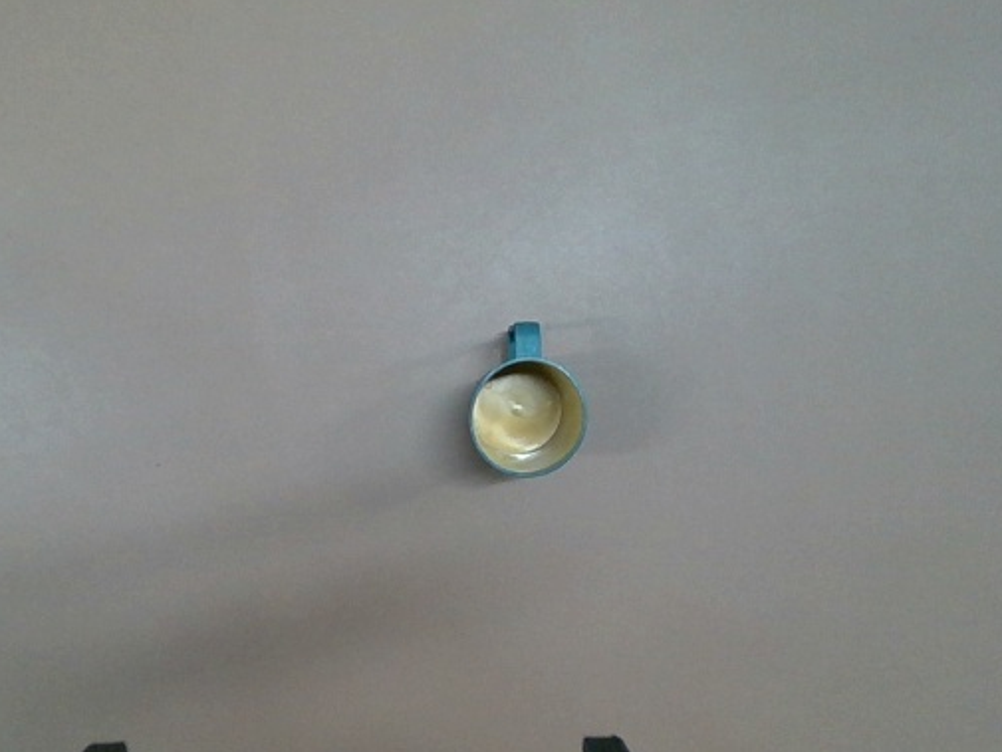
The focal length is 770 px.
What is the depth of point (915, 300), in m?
0.591
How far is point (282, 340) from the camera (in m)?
0.625
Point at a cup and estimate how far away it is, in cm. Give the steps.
Position in the image: (528, 413)
Edges: (496, 369), (558, 467)
Size in pixels = √((558 − 496)² + (467 − 369)²) = 116 px
Actual size ≈ 9.1 cm
Depth = focal length × actual size ÷ size in pixels = 770 × 9.1 ÷ 116 = 60.4 cm
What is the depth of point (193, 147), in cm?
60.6
